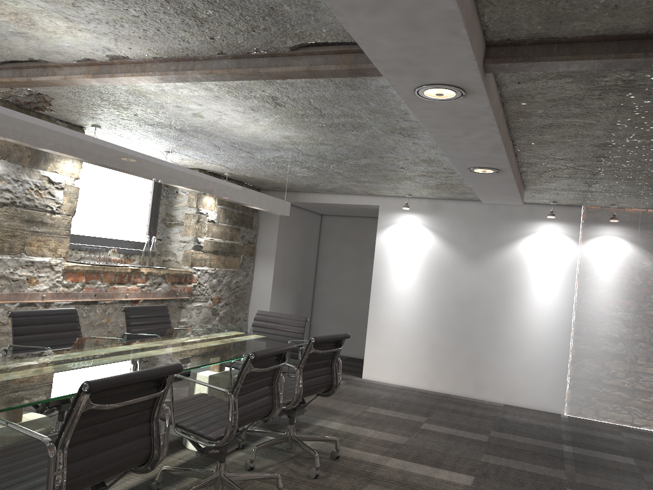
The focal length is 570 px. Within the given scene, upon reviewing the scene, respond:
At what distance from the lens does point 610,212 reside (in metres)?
2.67

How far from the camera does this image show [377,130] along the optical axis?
11.8 ft

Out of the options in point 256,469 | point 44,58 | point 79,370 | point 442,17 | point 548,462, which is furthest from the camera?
point 548,462

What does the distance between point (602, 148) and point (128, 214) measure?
4.22 m

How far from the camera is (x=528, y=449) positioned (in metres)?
4.42

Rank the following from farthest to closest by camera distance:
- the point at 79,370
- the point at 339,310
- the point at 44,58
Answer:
the point at 339,310 → the point at 44,58 → the point at 79,370

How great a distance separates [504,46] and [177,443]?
3086 millimetres

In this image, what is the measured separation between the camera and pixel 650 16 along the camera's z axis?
1.78m

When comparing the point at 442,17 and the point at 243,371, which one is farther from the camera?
the point at 243,371

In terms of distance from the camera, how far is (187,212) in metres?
6.03

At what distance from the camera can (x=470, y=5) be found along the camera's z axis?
174 centimetres

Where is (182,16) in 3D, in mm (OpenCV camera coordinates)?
(-548, -869, 2157)

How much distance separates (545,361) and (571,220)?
1488 millimetres

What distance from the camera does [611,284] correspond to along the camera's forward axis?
7.74 ft

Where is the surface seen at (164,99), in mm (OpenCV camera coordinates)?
(-971, -868, 3383)

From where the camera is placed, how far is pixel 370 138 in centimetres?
381

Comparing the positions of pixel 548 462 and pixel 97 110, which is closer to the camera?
pixel 97 110

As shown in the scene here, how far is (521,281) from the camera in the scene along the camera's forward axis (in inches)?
237

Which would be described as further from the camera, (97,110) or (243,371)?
(97,110)

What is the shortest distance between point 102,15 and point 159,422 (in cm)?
160

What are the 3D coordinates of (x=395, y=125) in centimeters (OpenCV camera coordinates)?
(41, -72, 342)

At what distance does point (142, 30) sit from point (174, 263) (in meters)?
3.94

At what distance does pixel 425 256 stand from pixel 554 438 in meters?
2.34
